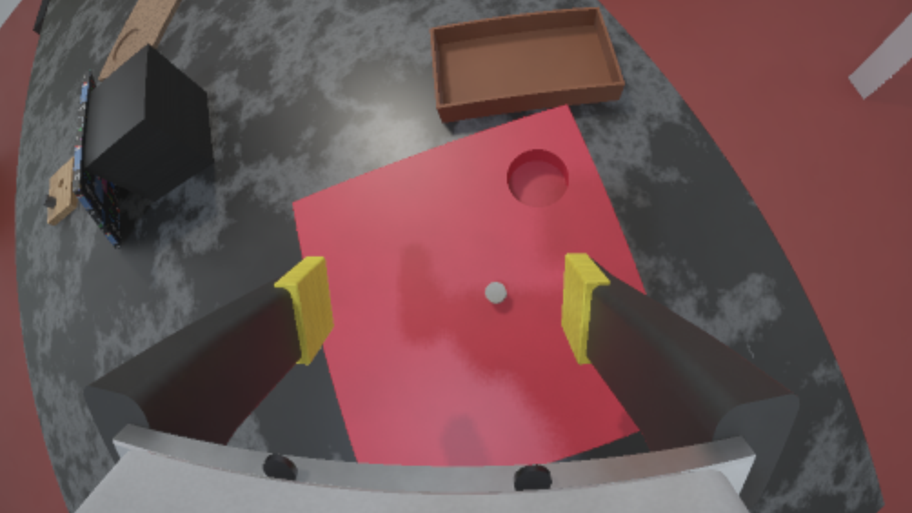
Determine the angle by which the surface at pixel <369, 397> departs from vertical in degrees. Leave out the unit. 90
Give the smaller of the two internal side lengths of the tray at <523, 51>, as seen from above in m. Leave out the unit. 0.067
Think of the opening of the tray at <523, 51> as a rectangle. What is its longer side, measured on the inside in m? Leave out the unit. 0.121
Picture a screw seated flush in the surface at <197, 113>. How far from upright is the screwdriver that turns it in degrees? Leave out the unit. 90
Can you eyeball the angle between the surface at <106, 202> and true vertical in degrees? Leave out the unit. 33
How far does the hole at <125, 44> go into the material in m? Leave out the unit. 0.006
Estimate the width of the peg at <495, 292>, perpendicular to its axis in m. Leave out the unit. 0.010
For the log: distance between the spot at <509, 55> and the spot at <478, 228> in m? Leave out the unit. 0.149
